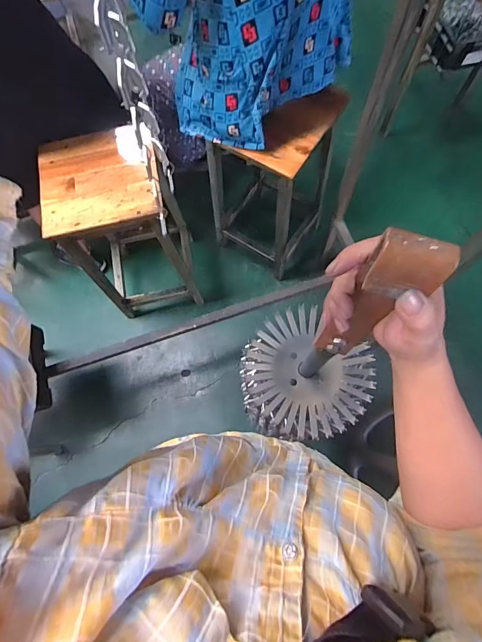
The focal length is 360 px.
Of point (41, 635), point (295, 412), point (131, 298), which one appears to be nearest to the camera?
point (41, 635)

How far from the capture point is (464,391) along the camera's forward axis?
134.2 cm

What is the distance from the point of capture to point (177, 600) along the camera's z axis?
17.3 centimetres

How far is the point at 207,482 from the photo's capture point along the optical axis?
0.26m

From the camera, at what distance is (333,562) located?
23.9cm

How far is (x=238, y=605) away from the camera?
19.8 centimetres

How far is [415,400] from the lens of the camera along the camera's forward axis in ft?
1.00

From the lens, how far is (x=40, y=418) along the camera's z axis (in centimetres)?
130.4

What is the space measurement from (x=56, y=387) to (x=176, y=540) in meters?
1.31

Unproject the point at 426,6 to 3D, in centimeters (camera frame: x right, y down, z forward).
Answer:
(59.1, -100.3, 115.0)

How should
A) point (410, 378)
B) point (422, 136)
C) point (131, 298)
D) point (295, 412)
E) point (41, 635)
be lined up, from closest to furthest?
point (41, 635) → point (410, 378) → point (295, 412) → point (131, 298) → point (422, 136)

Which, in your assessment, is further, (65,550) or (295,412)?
(295,412)

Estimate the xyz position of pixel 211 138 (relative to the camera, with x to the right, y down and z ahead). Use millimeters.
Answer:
(-74, -465, 917)

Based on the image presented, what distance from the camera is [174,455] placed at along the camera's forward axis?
0.795 ft

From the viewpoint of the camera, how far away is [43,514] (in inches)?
6.80

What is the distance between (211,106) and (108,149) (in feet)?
0.99

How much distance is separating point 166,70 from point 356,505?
1.03m

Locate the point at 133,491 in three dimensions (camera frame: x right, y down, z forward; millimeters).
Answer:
(-60, 96, 203)

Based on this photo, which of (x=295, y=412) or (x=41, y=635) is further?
(x=295, y=412)

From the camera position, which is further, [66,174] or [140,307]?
[140,307]

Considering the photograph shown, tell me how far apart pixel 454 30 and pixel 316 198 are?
699 mm

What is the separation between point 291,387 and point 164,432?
0.89 meters

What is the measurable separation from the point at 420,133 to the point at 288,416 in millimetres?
1528
